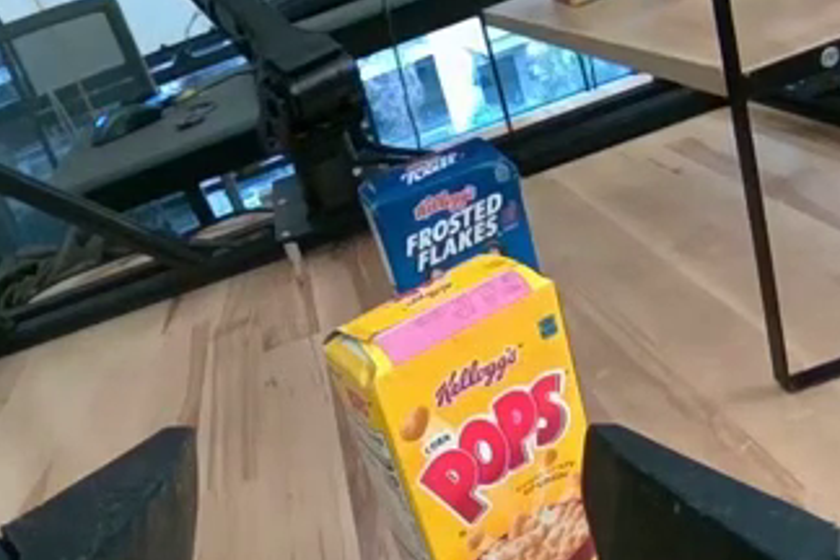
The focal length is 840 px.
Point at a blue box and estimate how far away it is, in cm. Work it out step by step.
Pixel: (449, 224)
Edge pixels: (375, 230), (522, 199)
Size in pixels = √((522 − 375)² + (230 − 199)²) = 150 px
Real size ≈ 7.6 cm
Distance = focal length × real size ÷ size in pixels = 840 × 7.6 ÷ 150 = 42.6 cm
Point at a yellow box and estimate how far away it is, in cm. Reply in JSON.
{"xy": [486, 457], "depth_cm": 28.6}
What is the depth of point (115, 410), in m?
0.598
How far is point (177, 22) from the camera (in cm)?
325.9
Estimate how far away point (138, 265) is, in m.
0.828
